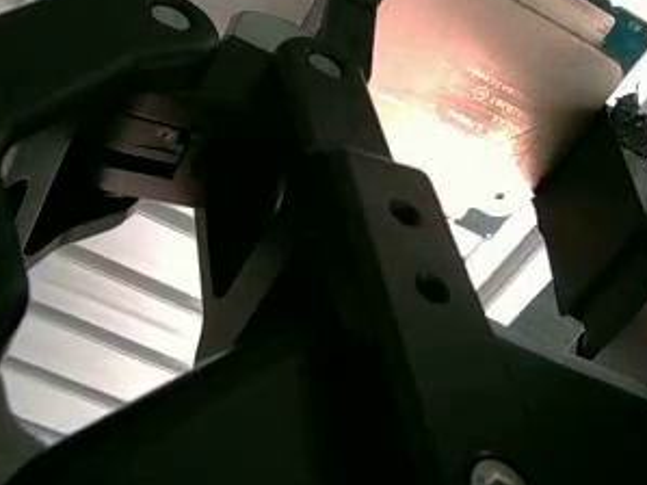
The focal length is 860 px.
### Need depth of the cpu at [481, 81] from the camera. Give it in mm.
Seen from the camera, the cpu at [481, 81] lies at a depth of 144 mm.

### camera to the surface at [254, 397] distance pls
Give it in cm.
In camera coordinates, the surface at [254, 397] has a depth of 7.3 cm.

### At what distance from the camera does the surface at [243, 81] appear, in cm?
Measured from the camera, the surface at [243, 81] is 10.9 cm away.

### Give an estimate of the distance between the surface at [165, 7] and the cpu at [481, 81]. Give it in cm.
The cpu at [481, 81] lies at a distance from the surface at [165, 7] of about 5.9 cm.

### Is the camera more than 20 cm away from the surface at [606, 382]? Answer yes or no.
no

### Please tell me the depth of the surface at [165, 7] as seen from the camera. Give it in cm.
Along the camera's viewing axis, the surface at [165, 7] is 10.8 cm out.

